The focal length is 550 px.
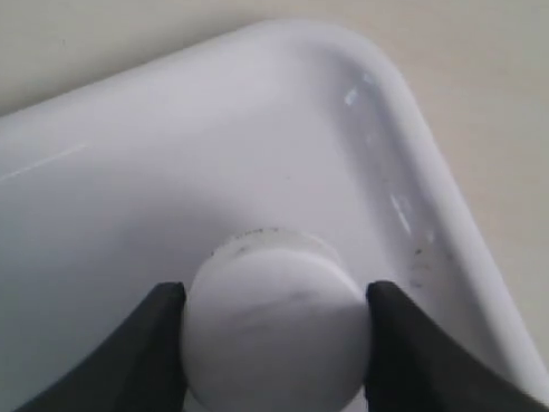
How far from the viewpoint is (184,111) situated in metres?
0.15

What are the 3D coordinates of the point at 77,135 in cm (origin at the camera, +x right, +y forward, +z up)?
(-5.4, 15.1, 1.9)

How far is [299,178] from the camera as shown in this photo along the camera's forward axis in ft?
0.47

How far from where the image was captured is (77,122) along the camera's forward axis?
15.0 cm

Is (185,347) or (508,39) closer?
(185,347)

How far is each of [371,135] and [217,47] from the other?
4.9 centimetres

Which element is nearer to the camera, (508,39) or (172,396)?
(172,396)

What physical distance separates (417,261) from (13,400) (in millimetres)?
105

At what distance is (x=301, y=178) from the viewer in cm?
14.5

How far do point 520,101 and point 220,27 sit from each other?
0.277 feet

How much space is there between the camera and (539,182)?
139 millimetres

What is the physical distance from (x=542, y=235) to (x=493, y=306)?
0.03m

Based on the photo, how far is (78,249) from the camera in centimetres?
14.6

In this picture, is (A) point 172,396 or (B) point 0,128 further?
(B) point 0,128

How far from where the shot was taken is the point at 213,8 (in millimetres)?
158

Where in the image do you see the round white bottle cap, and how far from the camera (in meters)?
[275,329], 0.098 meters

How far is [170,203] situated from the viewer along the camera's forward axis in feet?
0.48

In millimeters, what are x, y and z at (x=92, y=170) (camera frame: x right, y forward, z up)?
(-50, 151, 10)
